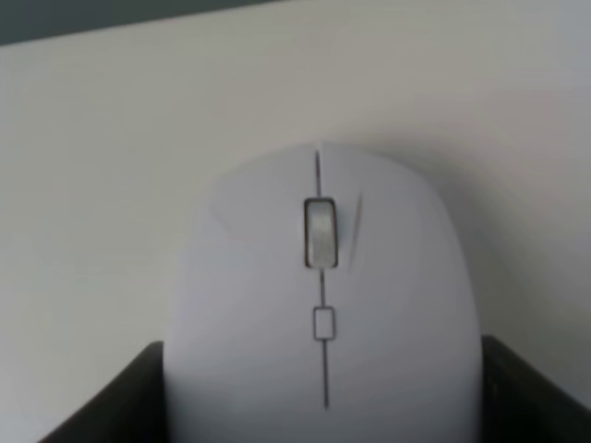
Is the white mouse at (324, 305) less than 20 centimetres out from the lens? yep
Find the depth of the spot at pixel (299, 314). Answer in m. approximately 0.094 metres
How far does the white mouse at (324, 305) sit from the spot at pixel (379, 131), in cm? approximately 6.6 centimetres
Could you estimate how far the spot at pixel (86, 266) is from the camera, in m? approximately 0.139 metres
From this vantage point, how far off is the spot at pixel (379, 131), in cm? approximately 14.6 centimetres
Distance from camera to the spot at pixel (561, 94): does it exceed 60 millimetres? yep
